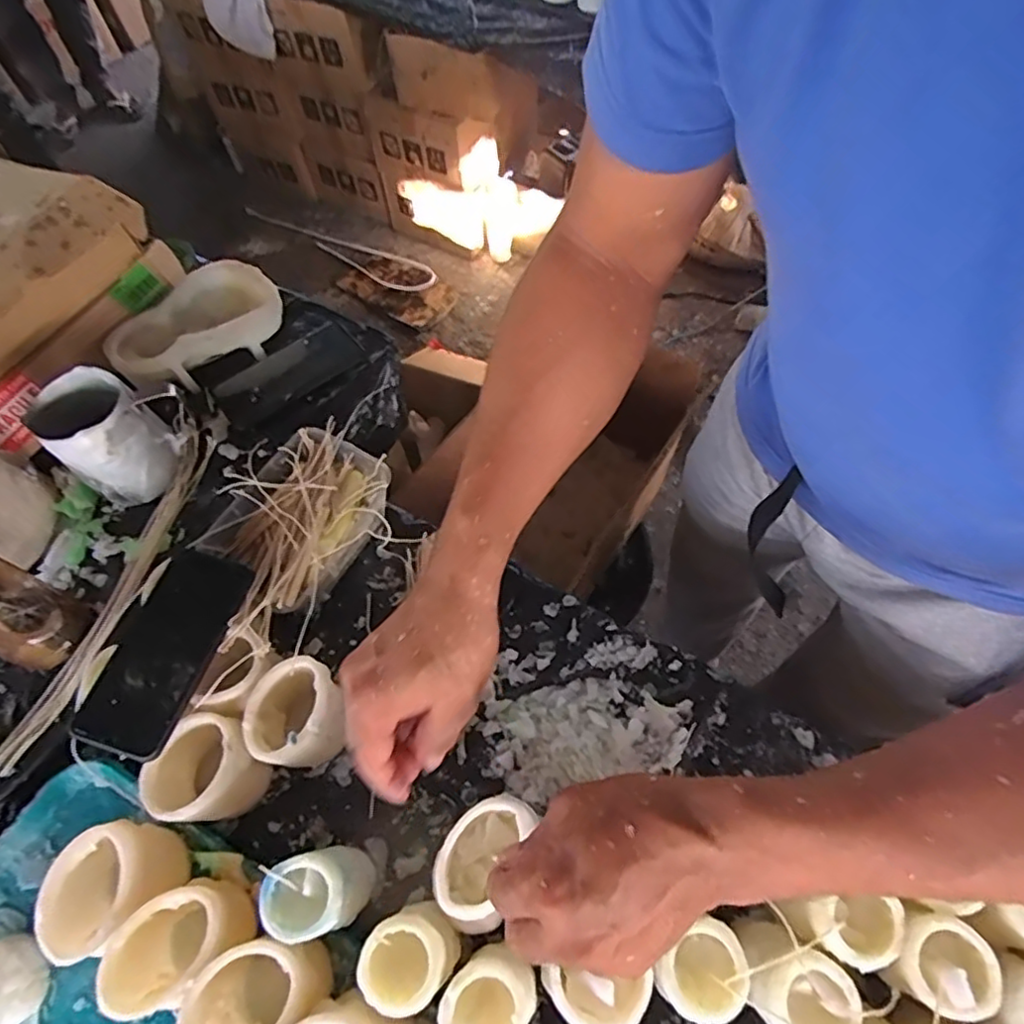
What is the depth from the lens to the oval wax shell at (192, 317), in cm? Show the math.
Opposite edges: (134, 384), (270, 281)
Actual size across the view ≈ 18.9 cm
Size in the image = √((270 - 134)² + (384 - 281)²) = 171 px
Focal length ≈ 620 px
Depth = focal length × actual size / size in the image = 620 × 18.9 / 171 = 68.5 cm
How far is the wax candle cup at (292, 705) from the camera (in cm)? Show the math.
Opposite edges: (295, 656), (295, 769)
Actual size across the view ≈ 9.2 cm
Size in the image = 769 - 656 = 113 px
Depth = focal length × actual size / size in the image = 620 × 9.2 / 113 = 50.5 cm
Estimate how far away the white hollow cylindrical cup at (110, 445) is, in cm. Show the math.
Opposite edges: (50, 382), (162, 495)
Actual size across the view ≈ 15.1 cm
Size in the image = √((162 - 50)² + (495 - 382)²) = 159 px
Depth = focal length × actual size / size in the image = 620 × 15.1 / 159 = 58.9 cm
